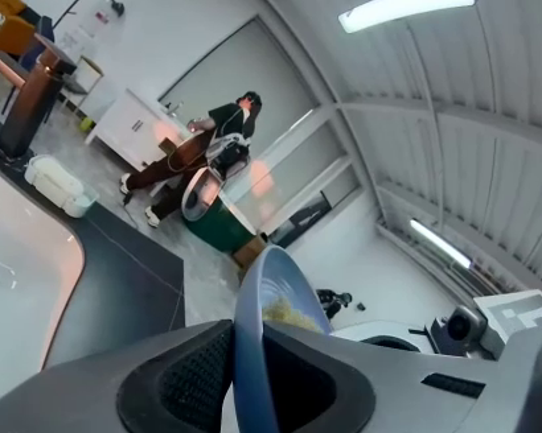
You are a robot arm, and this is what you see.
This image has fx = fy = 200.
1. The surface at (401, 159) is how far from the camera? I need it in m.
~2.86 m
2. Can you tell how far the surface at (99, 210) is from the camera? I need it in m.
~0.28 m
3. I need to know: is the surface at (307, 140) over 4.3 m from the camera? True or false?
false
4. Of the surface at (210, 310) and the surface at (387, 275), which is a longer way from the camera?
the surface at (387, 275)
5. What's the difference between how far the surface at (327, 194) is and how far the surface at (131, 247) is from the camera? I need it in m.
~3.58 m
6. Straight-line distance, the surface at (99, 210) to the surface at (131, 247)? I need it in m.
~0.09 m
